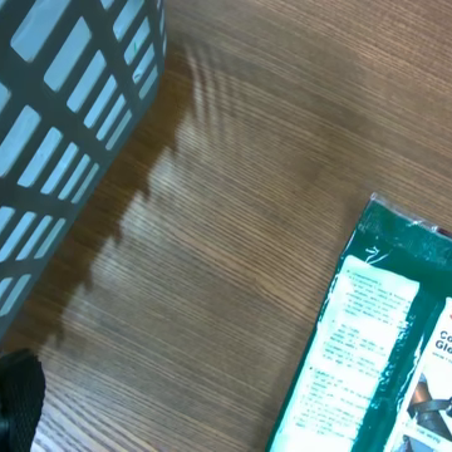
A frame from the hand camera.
The lateral correction needed for the packet is to the right.
Centering the claw on the grey lattice basket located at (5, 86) means moving it 7.5 cm to the left and 5.7 cm up.
Looking down the gripper's axis, the fingertips are behind the grey lattice basket by 5.7 cm.
Only counting the approach direction, the packet is forward of the fingertip plane by 15.1 cm.
